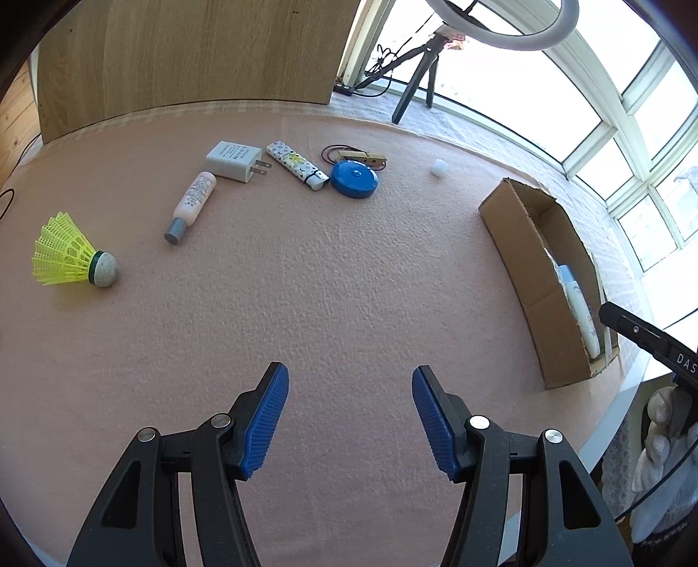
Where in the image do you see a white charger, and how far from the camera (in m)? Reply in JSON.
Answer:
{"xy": [235, 161], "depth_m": 0.208}

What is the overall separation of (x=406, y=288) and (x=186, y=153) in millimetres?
277

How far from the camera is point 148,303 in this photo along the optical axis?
0.516 feet

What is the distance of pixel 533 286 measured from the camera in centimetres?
25.0

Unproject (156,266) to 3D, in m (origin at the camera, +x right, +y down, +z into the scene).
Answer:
(-0.153, -0.024, 0.170)

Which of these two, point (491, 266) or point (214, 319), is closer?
point (214, 319)

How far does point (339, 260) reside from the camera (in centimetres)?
22.1

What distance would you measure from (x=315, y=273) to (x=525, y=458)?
0.185 metres

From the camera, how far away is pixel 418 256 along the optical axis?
9.84 inches

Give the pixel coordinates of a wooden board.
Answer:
[196,57]

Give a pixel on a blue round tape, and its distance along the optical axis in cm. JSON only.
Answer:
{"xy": [353, 179], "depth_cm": 25.3}

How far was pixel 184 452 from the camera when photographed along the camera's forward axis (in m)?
0.061

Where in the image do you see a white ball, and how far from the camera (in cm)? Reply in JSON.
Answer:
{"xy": [438, 168], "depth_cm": 32.2}

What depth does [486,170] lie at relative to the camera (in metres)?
0.397

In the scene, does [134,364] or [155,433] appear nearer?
[155,433]

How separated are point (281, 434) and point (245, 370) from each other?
0.156 feet

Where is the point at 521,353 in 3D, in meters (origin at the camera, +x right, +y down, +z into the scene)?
(0.183, 0.061, 0.242)

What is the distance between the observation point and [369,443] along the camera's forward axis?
166 millimetres

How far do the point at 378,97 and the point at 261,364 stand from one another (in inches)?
20.10

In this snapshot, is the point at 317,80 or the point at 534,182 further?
the point at 534,182

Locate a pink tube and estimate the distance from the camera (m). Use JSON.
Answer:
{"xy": [191, 204], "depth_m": 0.182}

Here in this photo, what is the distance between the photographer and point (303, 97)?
32.5 centimetres

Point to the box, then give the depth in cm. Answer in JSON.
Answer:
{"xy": [541, 279], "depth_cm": 23.8}
